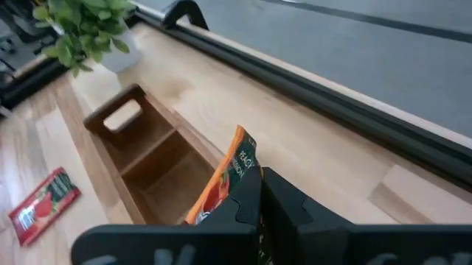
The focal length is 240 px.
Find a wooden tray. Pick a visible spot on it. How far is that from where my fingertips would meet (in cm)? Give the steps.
Where the fingertips would meet: at (260, 174), depth ≈ 10.9 cm
Wooden tray: at (164, 170), depth ≈ 24.2 cm
Ahead = object depth - fingertip depth = 24.2 - 10.9 = 13.3 cm
Right of the fingertips ≈ -8.4 cm
Down from the fingertips ≈ 1.8 cm
Distance = sqrt(ahead^2 + right^2 + down^2) = sqrt(13.3^2 + (-8.4)^2 + 1.8^2) = 15.8 cm
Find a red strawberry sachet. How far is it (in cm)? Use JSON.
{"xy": [56, 192], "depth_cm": 28.1}
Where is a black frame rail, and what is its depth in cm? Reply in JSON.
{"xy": [431, 151], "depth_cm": 17.6}
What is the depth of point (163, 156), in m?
0.23
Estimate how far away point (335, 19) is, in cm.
174.4
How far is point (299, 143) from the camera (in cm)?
23.2
